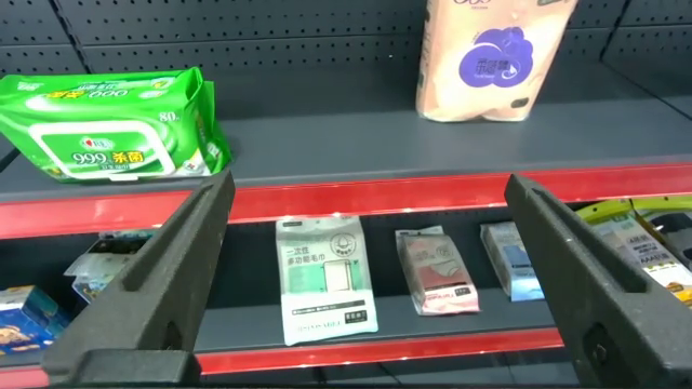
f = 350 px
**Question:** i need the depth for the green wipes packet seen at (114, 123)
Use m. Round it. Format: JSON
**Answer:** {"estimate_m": 0.34}

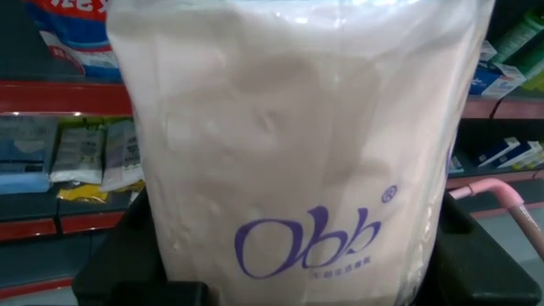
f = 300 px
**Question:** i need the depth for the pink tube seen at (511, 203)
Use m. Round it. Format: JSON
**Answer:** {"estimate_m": 0.54}

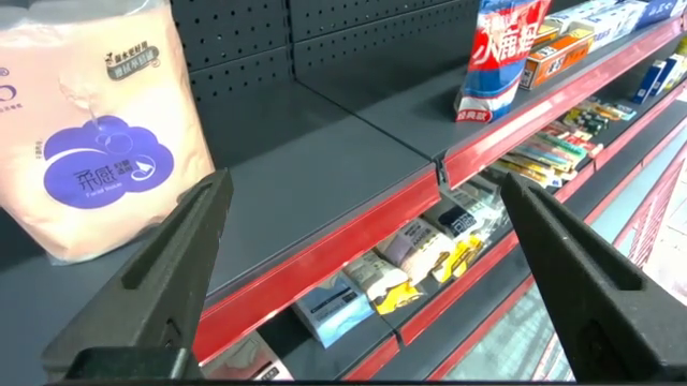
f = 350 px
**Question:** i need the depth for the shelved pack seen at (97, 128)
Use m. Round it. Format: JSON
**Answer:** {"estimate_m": 0.26}

